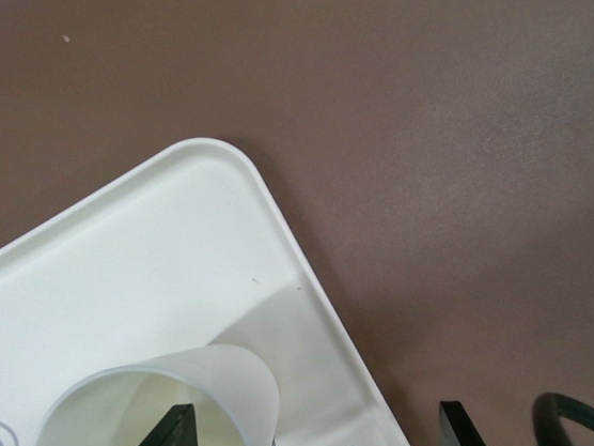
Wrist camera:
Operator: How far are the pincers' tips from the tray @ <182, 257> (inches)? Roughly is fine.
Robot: About 4 inches
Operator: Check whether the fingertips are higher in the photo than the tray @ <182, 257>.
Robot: No
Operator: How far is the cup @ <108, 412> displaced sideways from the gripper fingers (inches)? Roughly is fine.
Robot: Left: 3 inches
